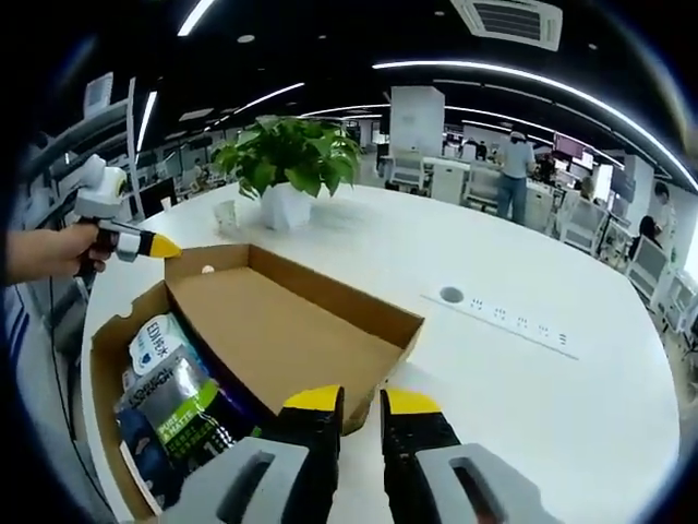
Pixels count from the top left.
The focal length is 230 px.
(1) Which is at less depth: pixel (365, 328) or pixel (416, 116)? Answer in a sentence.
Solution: It's pixel (365, 328).
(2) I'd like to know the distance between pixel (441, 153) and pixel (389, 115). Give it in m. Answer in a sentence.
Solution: I get 1.63 m.
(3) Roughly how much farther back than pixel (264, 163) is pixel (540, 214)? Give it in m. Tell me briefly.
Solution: 1.71 m more distance.
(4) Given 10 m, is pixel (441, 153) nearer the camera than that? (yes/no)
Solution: yes
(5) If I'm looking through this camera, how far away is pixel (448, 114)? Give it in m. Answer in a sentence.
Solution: I'd estimate 4.60 m.
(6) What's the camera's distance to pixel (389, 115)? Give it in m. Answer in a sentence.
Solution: It's about 4.64 m away.
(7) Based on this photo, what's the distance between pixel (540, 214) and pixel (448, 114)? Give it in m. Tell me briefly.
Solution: Roughly 4.36 m.
